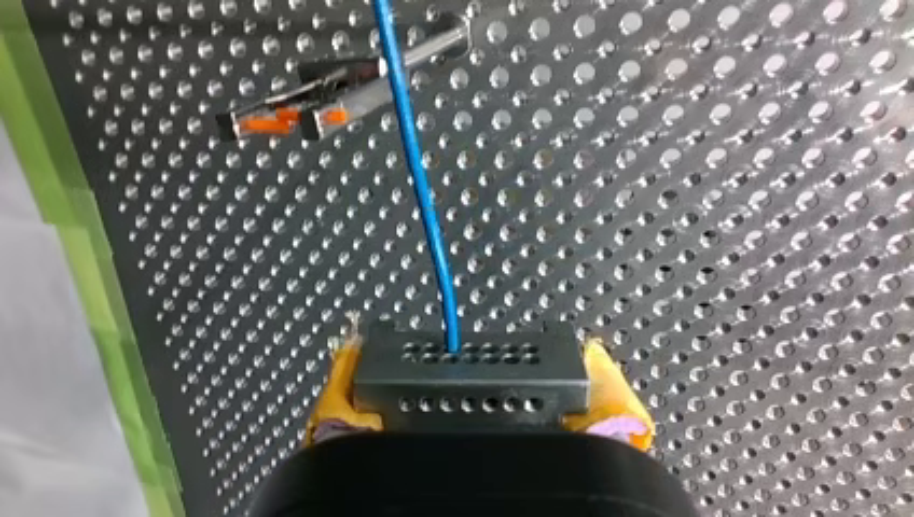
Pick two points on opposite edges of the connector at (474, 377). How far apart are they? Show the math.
True size ~ 4.0 cm
Opposite edges: (354, 376), (587, 379)
Size in the image = sqrt((587 - 354)**2 + (379 - 376)**2) = 233 px
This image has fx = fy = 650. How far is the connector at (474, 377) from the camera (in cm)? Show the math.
Distance from the camera = focal length * true size / size in the image = 650 * 4.0 / 233 = 11.2 cm
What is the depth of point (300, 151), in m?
0.360
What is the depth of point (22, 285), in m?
0.480
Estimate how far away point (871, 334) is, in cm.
31.7
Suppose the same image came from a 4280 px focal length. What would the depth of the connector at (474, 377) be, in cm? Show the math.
Distance from the camera = focal length * true size / size in the image = 4280 * 4.0 / 233 = 73.5 cm
